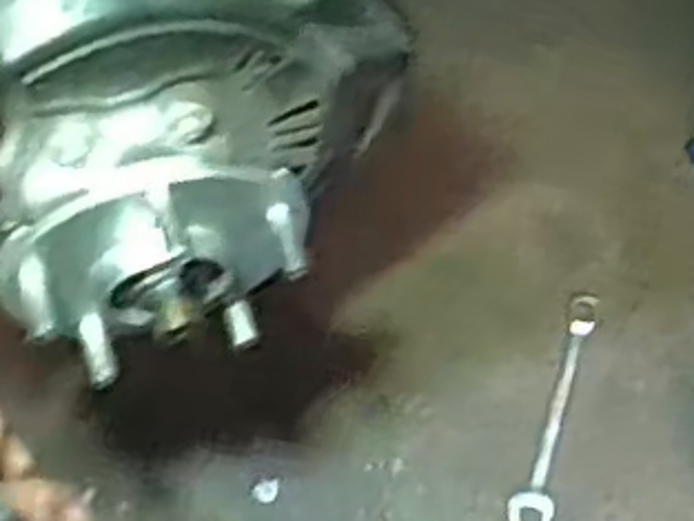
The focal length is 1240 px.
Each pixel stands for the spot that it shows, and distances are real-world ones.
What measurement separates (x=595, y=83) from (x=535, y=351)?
0.252m

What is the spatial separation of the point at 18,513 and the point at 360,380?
0.463 meters

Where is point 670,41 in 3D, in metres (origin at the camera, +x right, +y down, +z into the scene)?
(0.284, -0.193, 1.071)

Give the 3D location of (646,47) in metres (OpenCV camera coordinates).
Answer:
(0.261, -0.186, 1.068)

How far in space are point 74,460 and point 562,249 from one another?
412mm

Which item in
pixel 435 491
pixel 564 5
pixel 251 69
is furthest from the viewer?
pixel 564 5

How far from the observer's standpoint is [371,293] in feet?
3.234

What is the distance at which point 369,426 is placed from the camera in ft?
3.126

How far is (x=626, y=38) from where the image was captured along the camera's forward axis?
1073 mm

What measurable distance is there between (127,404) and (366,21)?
51.4 cm

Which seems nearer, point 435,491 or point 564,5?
point 435,491

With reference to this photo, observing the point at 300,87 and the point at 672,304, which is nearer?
the point at 300,87

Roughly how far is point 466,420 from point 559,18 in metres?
0.373

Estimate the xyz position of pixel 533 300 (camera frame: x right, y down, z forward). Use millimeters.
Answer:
(146, 31, 965)

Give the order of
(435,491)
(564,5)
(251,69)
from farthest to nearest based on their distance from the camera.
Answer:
(564,5)
(435,491)
(251,69)

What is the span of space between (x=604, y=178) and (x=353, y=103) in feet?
1.443

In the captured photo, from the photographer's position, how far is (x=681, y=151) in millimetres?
1014

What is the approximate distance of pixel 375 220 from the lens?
1.001m

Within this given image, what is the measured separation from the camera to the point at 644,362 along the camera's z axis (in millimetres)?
948

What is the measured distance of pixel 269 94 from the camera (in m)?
0.555

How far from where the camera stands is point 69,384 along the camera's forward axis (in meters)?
0.971

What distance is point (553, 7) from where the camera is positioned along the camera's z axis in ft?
3.557

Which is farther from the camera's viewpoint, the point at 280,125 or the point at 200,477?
the point at 200,477
